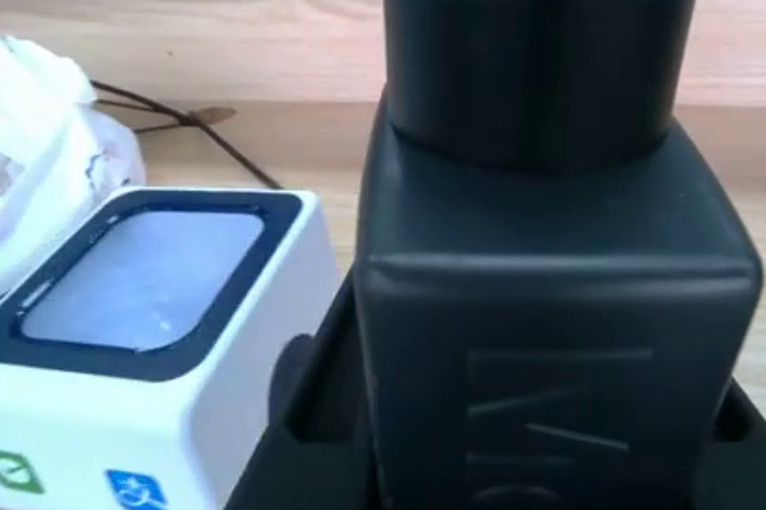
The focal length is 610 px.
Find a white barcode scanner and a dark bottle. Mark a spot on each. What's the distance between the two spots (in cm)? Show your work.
White barcode scanner: at (96, 395), depth ≈ 16.6 cm
Dark bottle: at (557, 271), depth ≈ 5.4 cm
Offset in the image plane ≈ 11.1 cm
Depth offset = 16.6 - 5.4 = 11.2 cm
Total distance = sqrt(offset in the image plane^2 + depth offset^2) = sqrt(11.1^2 + 11.2^2) = 15.8 cm
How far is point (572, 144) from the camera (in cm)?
6.2
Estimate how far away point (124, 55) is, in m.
0.57
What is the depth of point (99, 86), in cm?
54.5
